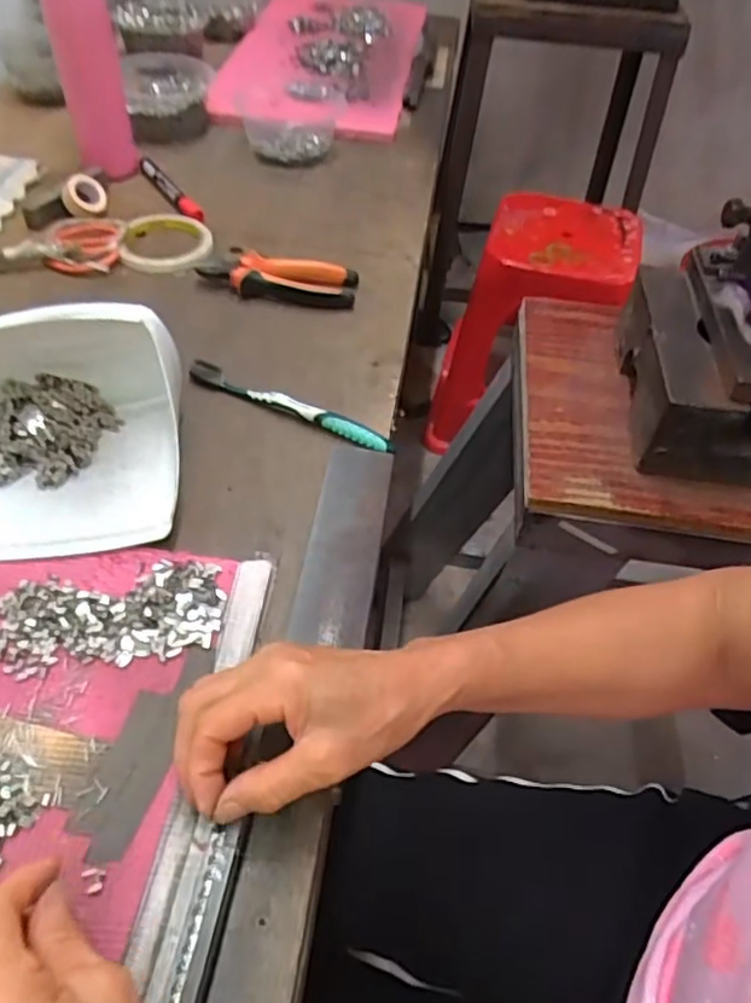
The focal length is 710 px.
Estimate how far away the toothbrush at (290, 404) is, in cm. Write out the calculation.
Opposite edges: (190, 368), (392, 447)
Real span across the view ≈ 17.6 cm
Span in pixels = √((392 − 190)² + (447 − 368)²) = 217 px
Distance from the camera = focal length × real span ÷ span in pixels = 710 × 17.6 ÷ 217 = 57.6 cm
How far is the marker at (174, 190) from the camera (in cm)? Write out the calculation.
Opposite edges: (139, 161), (204, 223)
Real span across the view ≈ 9.9 cm
Span in pixels = √((204 − 139)² + (223 − 161)²) = 90 px
Distance from the camera = focal length × real span ÷ span in pixels = 710 × 9.9 ÷ 90 = 78.1 cm
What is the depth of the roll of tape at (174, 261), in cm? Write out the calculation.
Opposite edges: (118, 244), (213, 243)
Real span across the view ≈ 9.6 cm
Span in pixels = √((213 − 118)² + (244 − 243)²) = 95 px
Distance from the camera = focal length × real span ÷ span in pixels = 710 × 9.6 ÷ 95 = 71.7 cm
